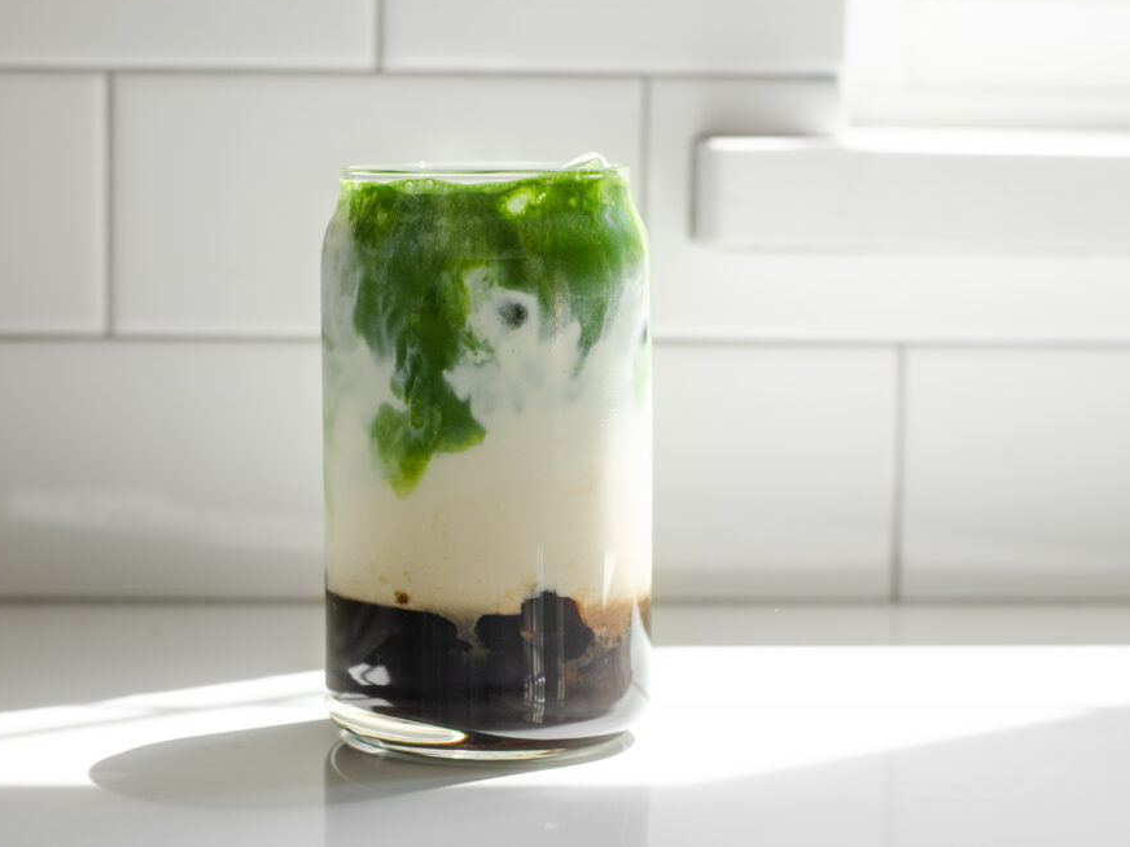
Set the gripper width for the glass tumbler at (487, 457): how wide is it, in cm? 7.2cm wide.
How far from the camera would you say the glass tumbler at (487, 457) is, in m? That's 0.511m.
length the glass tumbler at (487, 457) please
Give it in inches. Looks like 5.2in.
